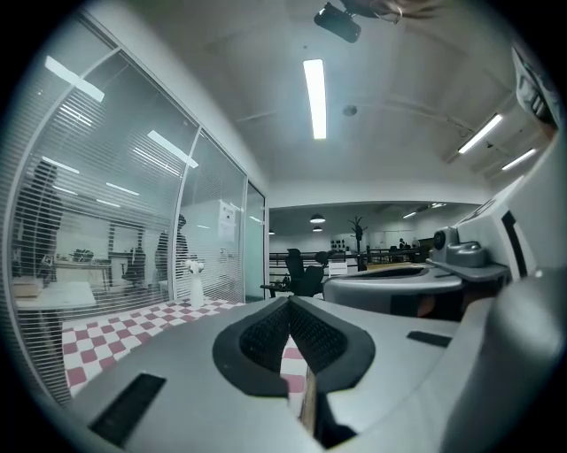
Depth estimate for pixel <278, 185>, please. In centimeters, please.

about 296.2 cm

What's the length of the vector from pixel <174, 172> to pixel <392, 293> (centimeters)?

about 132.3 cm

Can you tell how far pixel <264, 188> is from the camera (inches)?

about 108.2 in

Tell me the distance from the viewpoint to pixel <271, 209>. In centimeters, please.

about 298.4 cm

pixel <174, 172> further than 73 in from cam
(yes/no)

no

